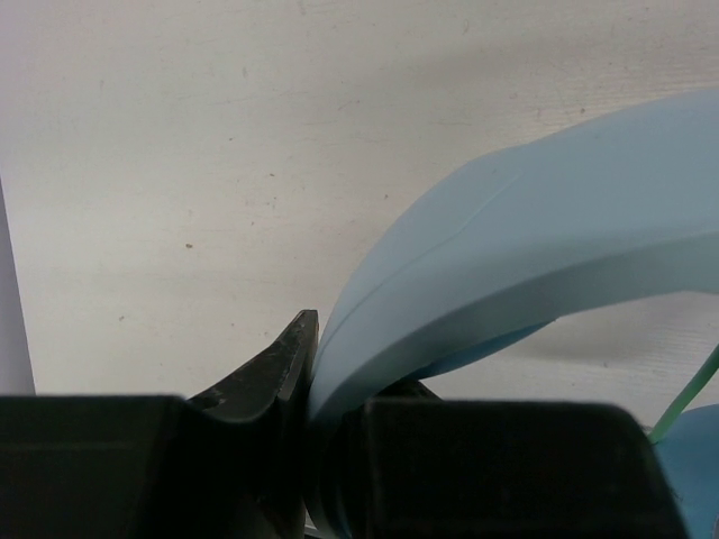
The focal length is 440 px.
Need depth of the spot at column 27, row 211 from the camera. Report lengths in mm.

Estimated at 463 millimeters.

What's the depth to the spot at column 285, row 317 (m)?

I'd say 0.365 meters.

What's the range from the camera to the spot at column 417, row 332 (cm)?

The camera is 6.9 centimeters from the spot at column 417, row 332.

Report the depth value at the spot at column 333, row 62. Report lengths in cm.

The depth is 31.3 centimeters.

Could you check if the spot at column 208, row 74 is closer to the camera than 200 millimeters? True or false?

false

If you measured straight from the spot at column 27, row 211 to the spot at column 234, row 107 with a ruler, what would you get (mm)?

~283 millimeters

